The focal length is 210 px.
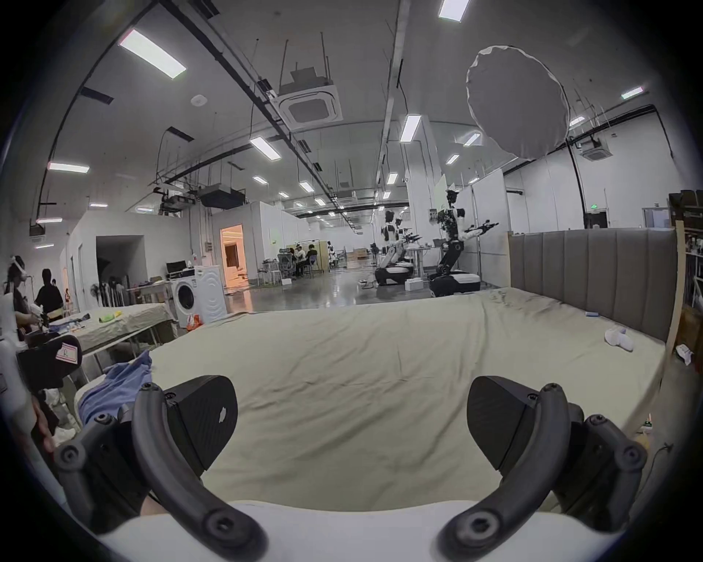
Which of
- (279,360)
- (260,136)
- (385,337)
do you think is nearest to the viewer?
(279,360)

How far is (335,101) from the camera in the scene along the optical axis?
2.574 meters

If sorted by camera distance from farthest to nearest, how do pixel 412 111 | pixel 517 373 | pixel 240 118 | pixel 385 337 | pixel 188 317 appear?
pixel 412 111
pixel 240 118
pixel 188 317
pixel 385 337
pixel 517 373

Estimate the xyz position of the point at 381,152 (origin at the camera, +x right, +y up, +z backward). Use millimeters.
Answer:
(1108, 4727, -6674)

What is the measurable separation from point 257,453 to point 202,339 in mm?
798

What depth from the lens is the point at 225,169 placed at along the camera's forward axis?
22.619ft

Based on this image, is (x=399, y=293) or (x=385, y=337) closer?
(x=385, y=337)

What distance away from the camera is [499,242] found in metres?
2.579

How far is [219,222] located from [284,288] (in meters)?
4.627

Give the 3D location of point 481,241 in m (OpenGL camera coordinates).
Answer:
(2.297, 0.707, -3.195)

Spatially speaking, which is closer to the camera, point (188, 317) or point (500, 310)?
point (500, 310)

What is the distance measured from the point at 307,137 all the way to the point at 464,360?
8.475 m

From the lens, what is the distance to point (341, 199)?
887.5cm

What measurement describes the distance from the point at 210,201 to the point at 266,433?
26.890ft

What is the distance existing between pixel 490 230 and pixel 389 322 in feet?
9.844

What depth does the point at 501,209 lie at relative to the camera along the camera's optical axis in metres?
2.372

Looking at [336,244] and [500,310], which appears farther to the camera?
[336,244]

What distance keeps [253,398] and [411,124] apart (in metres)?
5.135

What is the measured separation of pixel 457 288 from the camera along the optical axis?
2.523 m

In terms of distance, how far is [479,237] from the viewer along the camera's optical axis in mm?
3223

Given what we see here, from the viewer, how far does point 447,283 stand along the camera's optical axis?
256.8cm

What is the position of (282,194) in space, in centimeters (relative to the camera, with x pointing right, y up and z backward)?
(-322.5, 405.5, -883.4)

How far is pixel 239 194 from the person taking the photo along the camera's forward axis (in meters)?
6.743
